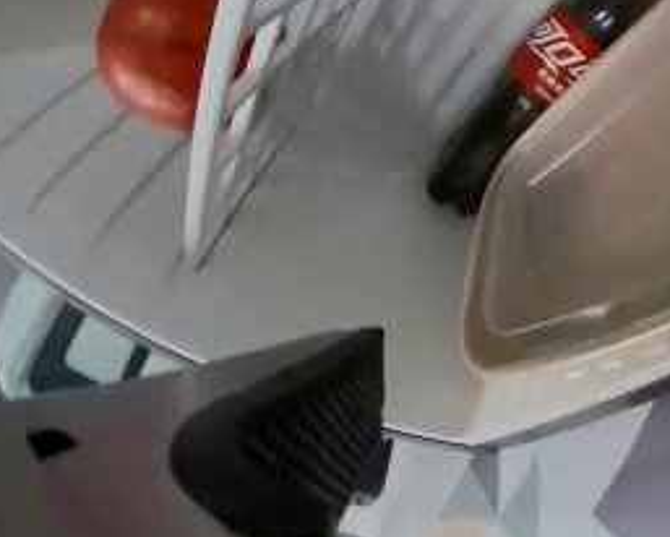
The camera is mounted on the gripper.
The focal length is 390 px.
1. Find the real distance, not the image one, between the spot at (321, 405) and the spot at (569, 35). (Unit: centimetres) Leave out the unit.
19.6
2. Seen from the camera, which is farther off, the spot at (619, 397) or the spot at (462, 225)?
spot at (462, 225)
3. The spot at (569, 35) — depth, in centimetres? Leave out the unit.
15.1
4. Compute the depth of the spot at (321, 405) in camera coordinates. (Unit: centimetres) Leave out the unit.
8.2
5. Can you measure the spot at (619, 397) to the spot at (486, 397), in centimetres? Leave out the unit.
8.7
